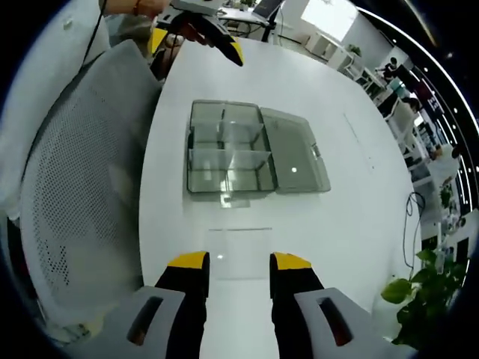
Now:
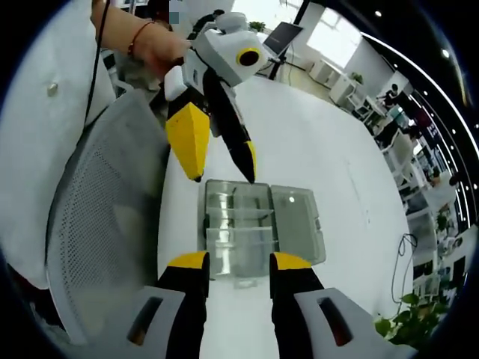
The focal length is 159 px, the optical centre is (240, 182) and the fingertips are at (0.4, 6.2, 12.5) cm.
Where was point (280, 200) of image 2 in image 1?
[271, 122]
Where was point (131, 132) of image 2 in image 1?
[125, 76]
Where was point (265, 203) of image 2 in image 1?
[255, 123]
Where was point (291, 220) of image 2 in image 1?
[285, 142]
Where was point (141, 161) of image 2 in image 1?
[133, 106]
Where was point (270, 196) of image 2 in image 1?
[261, 117]
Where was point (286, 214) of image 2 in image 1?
[279, 135]
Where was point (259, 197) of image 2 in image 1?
[249, 118]
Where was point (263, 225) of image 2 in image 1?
[256, 149]
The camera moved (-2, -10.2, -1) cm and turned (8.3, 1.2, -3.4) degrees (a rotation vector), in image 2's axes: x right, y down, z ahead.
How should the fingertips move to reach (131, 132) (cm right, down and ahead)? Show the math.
Match in image 1: (125, 76)
Lens distortion: too large to triangulate
Depth by eye ~ 21.6 cm
Right of the camera ~ -18.7 cm
Down from the camera ~ -8.6 cm
From the fingertips = (right, down, depth) - fingertips = (-18.7, -8.6, 21.6) - (0.4, 6.2, 12.5) = (-19.1, -14.8, 9.1) cm
Between the fingers? no
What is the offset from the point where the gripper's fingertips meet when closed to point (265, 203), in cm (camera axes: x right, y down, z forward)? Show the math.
Match in image 1: (255, 123)
Lens distortion: small
With the camera's turn undone = (255, 123) rotated by (-8.3, -1.2, 3.4) degrees = (254, 149)
Shift in y = 149 - 203 = -54 px
Pixels from centre = 149 - 182 = -33 px
Depth = (focal length * move down - pixels from centre * move ahead) / shift = (159 * (-10.2) - (-33) * (-1)) / (-54) = (-1621.8 - 33) / (-54) = -1654.8 / (-54) = 30.6 cm
Right of the camera = (x - centre x) * depth / focal length = (265 - 240) * 30.6 / 159 = 4.8 cm
Down from the camera = (y - centre y) * depth / focal length = (203 - 182) * 30.6 / 159 = 4.0 cm
From the fingertips = (right, down, depth) - fingertips = (4.8, 4.0, 30.6) - (0.4, 6.2, 12.5) = (4.4, -2.2, 18.1) cm
Between the fingers? no
